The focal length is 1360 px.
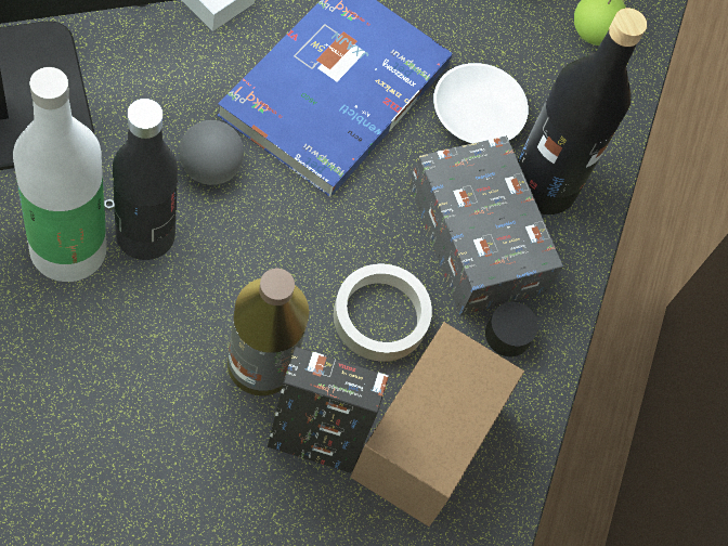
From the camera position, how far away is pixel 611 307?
2420mm

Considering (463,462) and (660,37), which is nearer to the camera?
(463,462)

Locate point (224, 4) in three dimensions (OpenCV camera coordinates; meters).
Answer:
(-0.152, -0.293, 1.492)

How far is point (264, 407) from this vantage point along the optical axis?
4.379ft

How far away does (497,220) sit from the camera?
1.388 meters

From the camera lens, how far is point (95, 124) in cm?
144.4

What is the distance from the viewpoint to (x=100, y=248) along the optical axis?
1343 millimetres

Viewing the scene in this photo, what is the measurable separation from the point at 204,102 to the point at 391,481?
1.559 ft

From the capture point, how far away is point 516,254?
1374 millimetres

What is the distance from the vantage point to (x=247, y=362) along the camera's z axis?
1272 mm

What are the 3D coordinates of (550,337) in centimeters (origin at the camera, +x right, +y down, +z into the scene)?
(19.4, 6.7, 141.2)

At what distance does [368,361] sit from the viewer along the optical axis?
4.499ft

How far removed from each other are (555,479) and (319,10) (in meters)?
1.048

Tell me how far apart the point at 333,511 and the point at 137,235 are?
1.078 feet

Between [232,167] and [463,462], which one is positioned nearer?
[463,462]

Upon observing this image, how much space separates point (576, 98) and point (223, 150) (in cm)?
35.7

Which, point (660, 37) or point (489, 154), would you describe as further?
point (660, 37)
